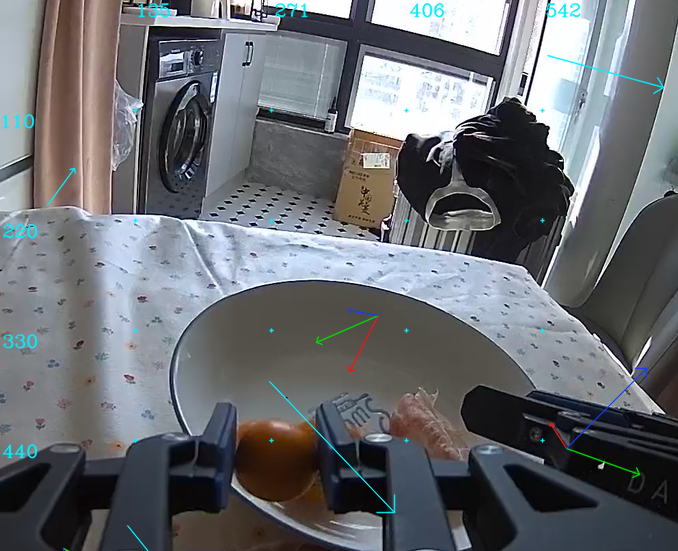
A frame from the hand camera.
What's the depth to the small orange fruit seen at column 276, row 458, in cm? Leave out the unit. 12.7
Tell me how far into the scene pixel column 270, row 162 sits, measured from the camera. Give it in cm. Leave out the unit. 283.0
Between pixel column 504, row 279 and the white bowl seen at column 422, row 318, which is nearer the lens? white bowl seen at column 422, row 318
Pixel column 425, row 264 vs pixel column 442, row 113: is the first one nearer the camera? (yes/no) yes
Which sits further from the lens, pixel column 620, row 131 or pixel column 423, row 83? pixel column 423, row 83
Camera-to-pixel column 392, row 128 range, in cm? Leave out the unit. 279.4
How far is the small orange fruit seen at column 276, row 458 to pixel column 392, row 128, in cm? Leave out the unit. 282.7
